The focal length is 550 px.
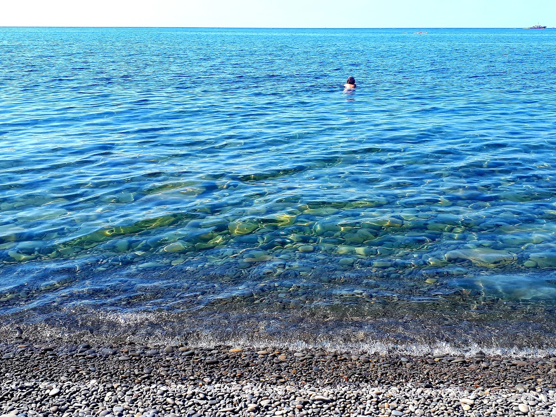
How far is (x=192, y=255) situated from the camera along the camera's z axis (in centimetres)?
975

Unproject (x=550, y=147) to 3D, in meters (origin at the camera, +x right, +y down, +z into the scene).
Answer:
(8.45, -1.90, 16.82)

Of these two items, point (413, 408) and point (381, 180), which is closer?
point (413, 408)

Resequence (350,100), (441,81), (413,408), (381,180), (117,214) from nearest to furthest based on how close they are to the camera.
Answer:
(413,408)
(117,214)
(381,180)
(350,100)
(441,81)

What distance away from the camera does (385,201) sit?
12.2 m

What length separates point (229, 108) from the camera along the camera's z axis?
25.0m

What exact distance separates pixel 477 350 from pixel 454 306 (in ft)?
3.88

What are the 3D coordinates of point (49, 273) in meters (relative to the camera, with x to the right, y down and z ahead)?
(-3.67, 1.05, 9.06)

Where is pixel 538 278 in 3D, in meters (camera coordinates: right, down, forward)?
(4.11, 1.11, 8.57)

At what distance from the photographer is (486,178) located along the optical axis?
1373 centimetres

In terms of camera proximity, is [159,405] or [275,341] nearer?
[159,405]

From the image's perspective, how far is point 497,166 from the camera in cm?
1474

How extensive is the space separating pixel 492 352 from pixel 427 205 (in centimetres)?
550

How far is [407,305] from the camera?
25.9ft

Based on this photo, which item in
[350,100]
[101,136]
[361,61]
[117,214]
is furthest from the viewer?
[361,61]

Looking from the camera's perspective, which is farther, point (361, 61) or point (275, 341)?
point (361, 61)

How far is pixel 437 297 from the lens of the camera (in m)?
8.11

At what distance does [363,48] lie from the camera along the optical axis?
78296mm

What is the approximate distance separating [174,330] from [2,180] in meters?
8.90

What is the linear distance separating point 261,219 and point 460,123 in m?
12.4

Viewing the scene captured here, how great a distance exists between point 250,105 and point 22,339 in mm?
19670

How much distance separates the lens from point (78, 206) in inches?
479

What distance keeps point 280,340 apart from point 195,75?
33588mm
